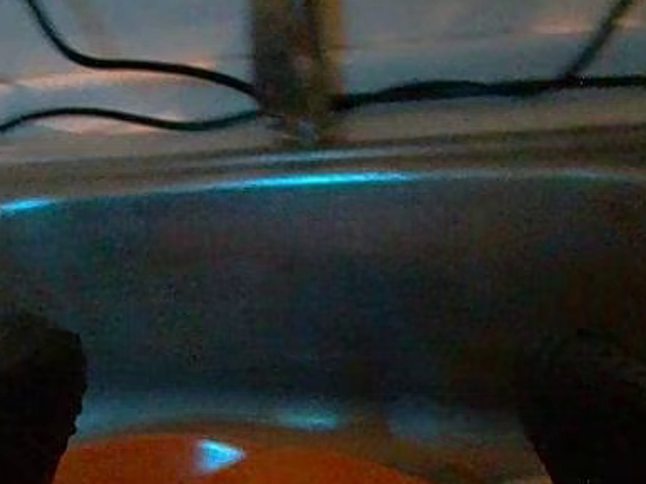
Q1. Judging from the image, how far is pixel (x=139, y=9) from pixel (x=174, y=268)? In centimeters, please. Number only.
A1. 16.2

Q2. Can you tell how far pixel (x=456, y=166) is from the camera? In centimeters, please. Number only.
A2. 34.4

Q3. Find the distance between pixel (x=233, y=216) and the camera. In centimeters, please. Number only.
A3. 36.2

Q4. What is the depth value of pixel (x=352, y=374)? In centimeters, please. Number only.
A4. 38.6

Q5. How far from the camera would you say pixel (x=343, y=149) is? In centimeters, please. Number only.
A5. 36.7

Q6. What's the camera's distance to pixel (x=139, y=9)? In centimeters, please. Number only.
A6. 40.7

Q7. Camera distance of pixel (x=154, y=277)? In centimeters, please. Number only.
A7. 37.7

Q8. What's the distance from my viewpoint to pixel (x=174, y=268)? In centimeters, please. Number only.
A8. 37.4

